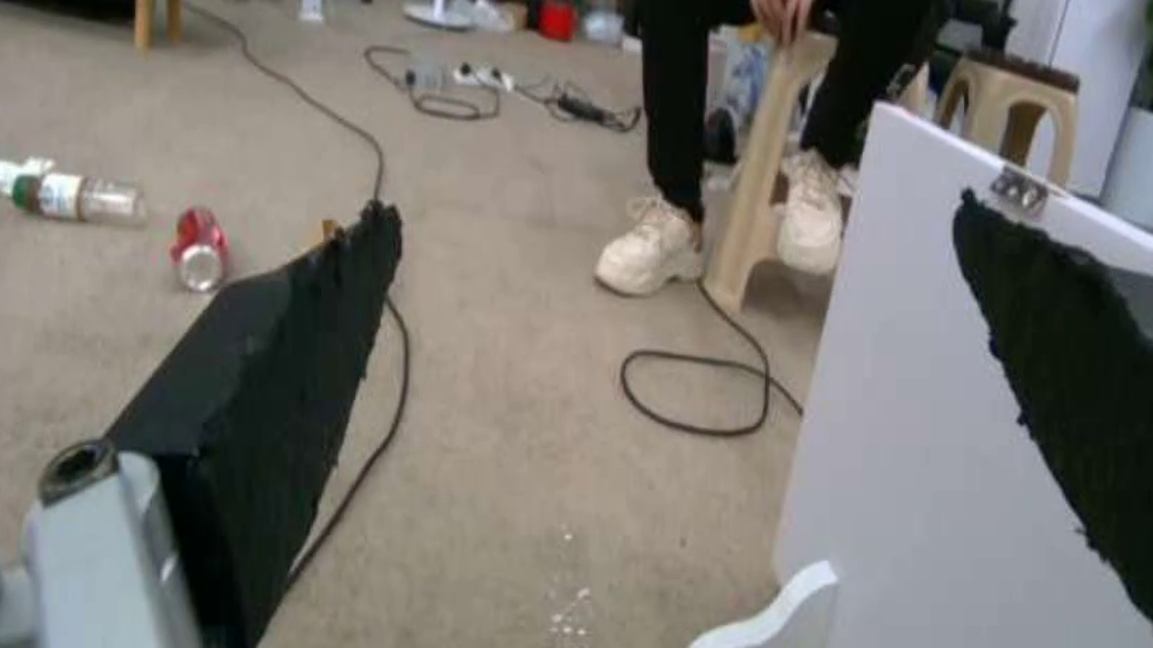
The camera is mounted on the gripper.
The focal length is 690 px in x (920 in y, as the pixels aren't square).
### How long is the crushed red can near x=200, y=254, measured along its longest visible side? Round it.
roughly 12cm

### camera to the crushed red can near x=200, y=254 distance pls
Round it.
roughly 96cm

